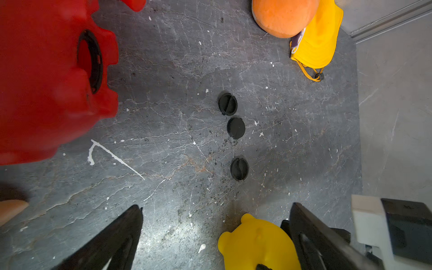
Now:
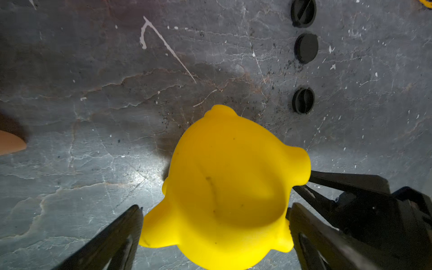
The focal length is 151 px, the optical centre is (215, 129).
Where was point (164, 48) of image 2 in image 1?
[111, 159]
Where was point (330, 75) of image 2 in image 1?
[260, 140]
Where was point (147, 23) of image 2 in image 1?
[95, 144]
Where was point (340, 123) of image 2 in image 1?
[279, 174]
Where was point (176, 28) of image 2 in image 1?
[122, 140]
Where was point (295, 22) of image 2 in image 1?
[223, 113]
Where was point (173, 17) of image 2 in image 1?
[119, 133]
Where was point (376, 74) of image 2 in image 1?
[295, 130]
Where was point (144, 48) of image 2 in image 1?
[92, 164]
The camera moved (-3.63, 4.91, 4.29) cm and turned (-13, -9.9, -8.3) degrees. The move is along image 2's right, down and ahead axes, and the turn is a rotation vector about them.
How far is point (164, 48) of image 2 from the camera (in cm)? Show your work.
In image 1: (111, 159)
Lens distortion: small, but non-square pixels can throw off triangulation
Depth by eye ≈ 14.5 cm
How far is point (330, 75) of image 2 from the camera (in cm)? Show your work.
In image 1: (260, 140)
Lens distortion: small
Without the rotation = (260, 140) rotated by (13, 9.9, 8.3) degrees = (291, 114)
Parallax in x = 291 - 330 = -39 px
Pixels from centre = 291 - 215 = 76 px
Depth = (focal length × move right - pixels from centre × move ahead) / parallax = (151 × (-3.63) - 76 × 4.29) / (-39) = (-548.13 - 326.04) / (-39) = -874.17 / (-39) = 22.4 cm
